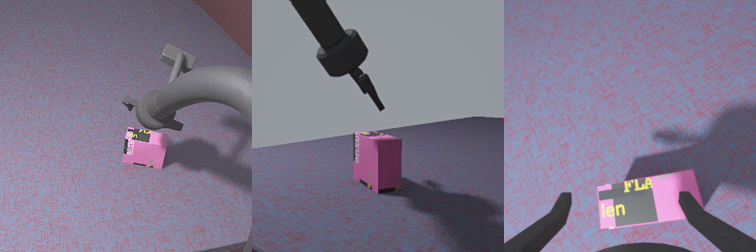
What's the range from the camera to the box seen at <645, 199>? Round it.
=> 21 cm
How far from the camera would you say point <741, 94> is? Round it.
=> 31 cm
What's the range from the camera to point <632, 225>? Round it.
=> 20 cm
